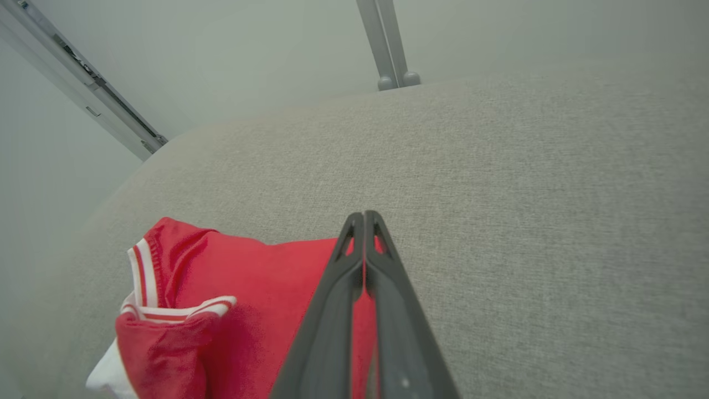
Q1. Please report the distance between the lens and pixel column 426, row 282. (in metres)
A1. It's 0.181 metres away.

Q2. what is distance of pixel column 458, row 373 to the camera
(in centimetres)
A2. About 14.5 centimetres from the camera.

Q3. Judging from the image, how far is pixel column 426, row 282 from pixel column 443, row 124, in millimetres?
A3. ~171 millimetres

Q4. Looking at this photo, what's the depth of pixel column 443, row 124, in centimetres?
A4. The camera is 28.0 centimetres from pixel column 443, row 124.

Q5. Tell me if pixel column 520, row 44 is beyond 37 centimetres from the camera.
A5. yes

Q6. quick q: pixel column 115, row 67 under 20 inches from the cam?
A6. no

